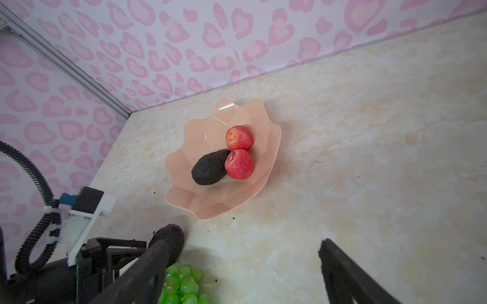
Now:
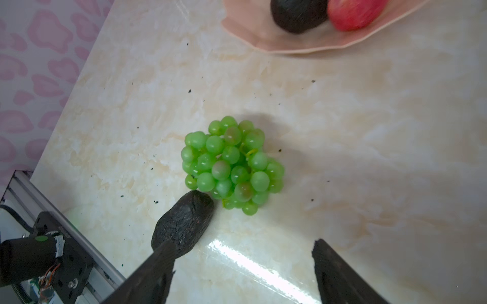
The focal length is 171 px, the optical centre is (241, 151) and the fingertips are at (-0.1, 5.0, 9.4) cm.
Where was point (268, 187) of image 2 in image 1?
out of view
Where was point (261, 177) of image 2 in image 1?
out of view
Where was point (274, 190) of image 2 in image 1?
out of view
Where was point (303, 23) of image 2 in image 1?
[214, 178]
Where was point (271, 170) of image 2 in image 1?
out of view
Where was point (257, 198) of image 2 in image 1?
out of view
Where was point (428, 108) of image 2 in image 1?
[298, 234]
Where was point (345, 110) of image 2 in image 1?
[253, 240]
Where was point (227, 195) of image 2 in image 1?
out of view
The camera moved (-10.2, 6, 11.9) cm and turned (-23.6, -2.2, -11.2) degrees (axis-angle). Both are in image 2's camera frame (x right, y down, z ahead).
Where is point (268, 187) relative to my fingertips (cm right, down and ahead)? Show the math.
Match in image 1: out of view, so can't triangulate
Estimated depth ≈ 17.3 cm
Right of the camera ≈ 2.7 cm
Down from the camera ≈ 3.4 cm
From the fingertips = (right, down, depth) - fingertips = (2.7, 3.4, 17.3) - (-0.1, 5.0, 9.4) = (2.8, -1.6, 7.9) cm
If I closed now, would that point be between the fingertips? no
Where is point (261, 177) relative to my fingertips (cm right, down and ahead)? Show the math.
Match in image 1: out of view, so can't triangulate
Estimated depth ≈ 15.9 cm
Right of the camera ≈ 1.8 cm
Down from the camera ≈ 2.2 cm
From the fingertips = (right, down, depth) - fingertips = (1.8, 2.2, 15.9) - (-0.1, 5.0, 9.4) = (1.9, -2.8, 6.5) cm
If I closed now, would that point be between the fingertips? no
